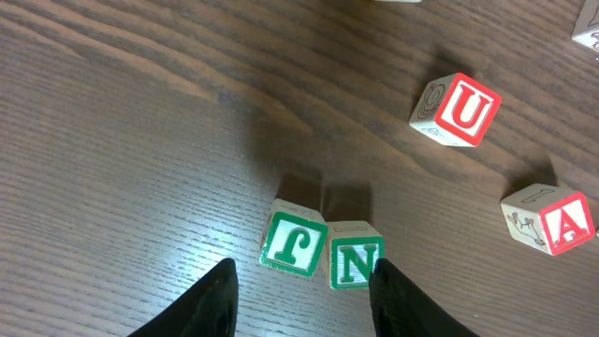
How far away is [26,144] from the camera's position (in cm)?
16.7

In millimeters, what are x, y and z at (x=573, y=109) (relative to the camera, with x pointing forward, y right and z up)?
(200, 181, 40)

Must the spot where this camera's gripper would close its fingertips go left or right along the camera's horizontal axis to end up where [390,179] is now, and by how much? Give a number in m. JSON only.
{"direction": "right", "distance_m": 0.057}

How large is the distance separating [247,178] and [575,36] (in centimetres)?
22.6

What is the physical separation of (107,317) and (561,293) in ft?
0.994

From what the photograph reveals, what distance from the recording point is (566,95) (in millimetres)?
199

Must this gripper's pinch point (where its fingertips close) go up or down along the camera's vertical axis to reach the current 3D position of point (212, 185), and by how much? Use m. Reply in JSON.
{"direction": "up", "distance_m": 0.024}

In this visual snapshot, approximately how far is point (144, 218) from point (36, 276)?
0.230ft

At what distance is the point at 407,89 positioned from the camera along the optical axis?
0.614ft

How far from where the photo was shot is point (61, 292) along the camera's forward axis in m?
0.177

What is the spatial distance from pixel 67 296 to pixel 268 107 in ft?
0.534

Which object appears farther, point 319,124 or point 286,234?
point 319,124

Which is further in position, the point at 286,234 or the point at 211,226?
the point at 211,226

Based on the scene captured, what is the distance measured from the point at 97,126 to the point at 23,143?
0.133 feet

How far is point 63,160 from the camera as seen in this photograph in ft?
0.558

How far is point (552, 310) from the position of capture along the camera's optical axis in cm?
21.4

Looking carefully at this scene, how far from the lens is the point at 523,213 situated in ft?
0.598

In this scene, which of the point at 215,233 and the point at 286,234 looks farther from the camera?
the point at 215,233

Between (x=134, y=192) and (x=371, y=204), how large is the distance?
0.142 metres

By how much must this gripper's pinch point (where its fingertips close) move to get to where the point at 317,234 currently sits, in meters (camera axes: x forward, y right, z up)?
(0.063, 0.010, 0.000)

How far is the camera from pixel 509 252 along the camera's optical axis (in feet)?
0.675

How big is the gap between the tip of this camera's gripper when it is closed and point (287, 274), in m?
0.101

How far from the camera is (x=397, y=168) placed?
0.628 ft

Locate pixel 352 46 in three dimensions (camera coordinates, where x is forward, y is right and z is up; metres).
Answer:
(0.181, 0.030, 0.073)

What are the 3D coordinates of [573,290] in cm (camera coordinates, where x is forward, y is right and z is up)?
(21.4, 19.3, -8.6)
